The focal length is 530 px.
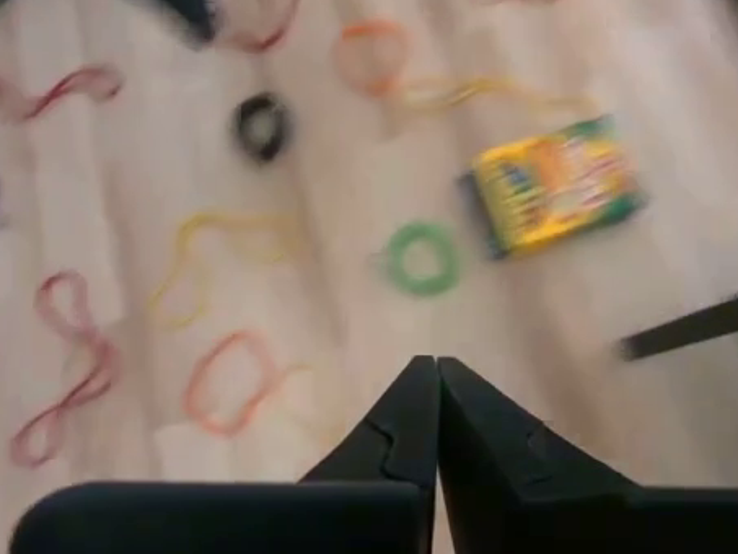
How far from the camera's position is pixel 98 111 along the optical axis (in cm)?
40.8

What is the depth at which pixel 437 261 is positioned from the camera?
365mm

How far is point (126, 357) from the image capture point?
0.353m

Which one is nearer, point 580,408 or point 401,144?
point 580,408

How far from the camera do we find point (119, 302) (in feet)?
1.194

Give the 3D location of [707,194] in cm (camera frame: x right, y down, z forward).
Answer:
(25.1, -6.1, 37.6)

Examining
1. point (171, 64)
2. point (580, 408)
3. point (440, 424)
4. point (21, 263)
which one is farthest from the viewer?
point (171, 64)

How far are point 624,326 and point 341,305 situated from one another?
193 mm

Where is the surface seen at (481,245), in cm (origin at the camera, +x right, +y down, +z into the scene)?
(8.0, -2.2, 36.9)

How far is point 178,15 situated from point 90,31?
0.865 feet

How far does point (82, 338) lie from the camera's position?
35.8 centimetres

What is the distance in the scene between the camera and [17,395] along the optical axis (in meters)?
0.348

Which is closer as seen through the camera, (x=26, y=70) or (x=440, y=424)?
(x=440, y=424)

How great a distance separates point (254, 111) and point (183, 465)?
0.834 feet

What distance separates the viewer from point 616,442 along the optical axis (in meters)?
0.327

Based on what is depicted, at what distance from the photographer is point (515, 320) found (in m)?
0.353

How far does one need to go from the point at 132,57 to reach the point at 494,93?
0.931ft

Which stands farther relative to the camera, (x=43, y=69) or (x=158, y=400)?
(x=43, y=69)

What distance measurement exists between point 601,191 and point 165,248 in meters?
0.303

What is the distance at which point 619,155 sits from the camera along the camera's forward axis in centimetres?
35.6

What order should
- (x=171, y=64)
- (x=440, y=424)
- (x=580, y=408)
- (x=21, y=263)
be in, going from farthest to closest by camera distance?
(x=171, y=64) > (x=21, y=263) > (x=580, y=408) > (x=440, y=424)

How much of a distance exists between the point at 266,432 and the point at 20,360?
0.562 ft

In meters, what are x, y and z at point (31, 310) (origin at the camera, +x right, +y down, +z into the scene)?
(-0.228, 0.023, 0.364)
